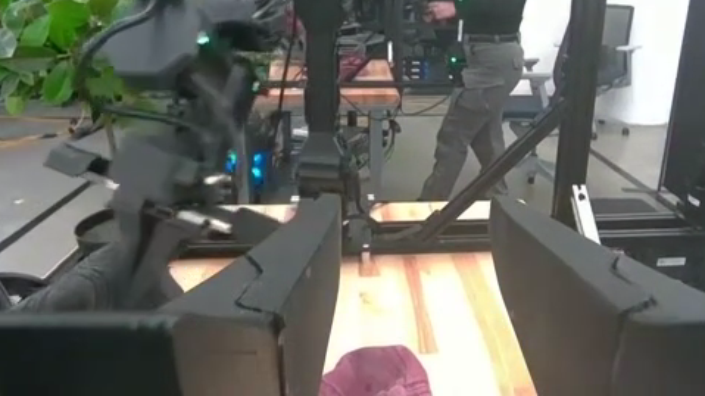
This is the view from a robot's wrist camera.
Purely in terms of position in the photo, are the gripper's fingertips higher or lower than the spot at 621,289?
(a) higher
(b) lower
a
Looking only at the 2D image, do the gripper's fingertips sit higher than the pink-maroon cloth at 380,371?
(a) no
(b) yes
b
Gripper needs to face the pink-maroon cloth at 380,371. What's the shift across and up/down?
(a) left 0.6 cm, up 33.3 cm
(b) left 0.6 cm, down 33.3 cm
b
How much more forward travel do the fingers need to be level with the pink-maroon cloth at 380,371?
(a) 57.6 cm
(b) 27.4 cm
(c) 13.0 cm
b
